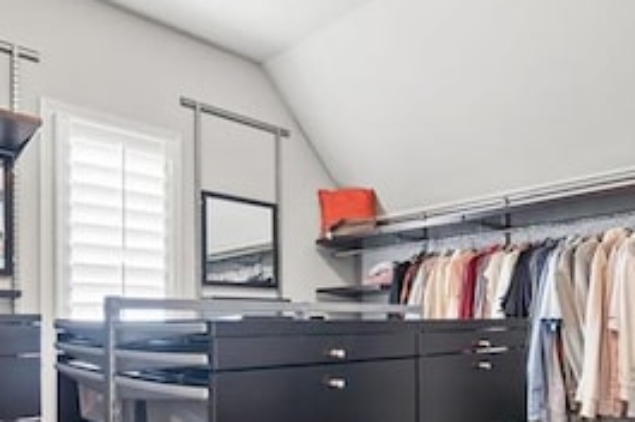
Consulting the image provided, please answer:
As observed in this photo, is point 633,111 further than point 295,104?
No

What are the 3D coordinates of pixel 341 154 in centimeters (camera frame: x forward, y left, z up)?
(439, -18, 36)

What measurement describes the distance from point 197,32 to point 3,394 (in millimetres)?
2399

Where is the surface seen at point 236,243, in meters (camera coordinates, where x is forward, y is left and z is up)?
(3.89, 0.53, -0.25)

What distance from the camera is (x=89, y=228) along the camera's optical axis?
10.7 feet

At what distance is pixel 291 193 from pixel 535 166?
1666 mm

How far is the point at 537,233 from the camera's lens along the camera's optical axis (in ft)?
11.9

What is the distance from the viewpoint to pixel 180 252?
3597 millimetres

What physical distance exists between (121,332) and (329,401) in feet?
1.79

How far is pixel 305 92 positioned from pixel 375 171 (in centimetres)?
71

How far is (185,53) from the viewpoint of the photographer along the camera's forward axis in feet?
12.7

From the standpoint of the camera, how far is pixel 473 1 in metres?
3.13

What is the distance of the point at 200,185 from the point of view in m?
3.77

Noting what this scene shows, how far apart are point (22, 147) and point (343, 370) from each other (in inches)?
89.9

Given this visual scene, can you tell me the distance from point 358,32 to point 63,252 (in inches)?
81.3

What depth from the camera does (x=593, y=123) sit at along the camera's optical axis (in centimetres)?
321

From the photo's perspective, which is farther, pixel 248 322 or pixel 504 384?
pixel 504 384

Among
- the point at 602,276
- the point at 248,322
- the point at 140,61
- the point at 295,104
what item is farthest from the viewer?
the point at 295,104

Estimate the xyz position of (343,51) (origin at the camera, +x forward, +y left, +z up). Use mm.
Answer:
(3793, -170, 909)

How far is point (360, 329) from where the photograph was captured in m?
1.41

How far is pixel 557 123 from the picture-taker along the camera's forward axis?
332 cm

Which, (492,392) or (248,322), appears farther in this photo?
(492,392)

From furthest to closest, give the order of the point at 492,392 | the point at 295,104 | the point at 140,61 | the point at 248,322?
the point at 295,104 → the point at 140,61 → the point at 492,392 → the point at 248,322
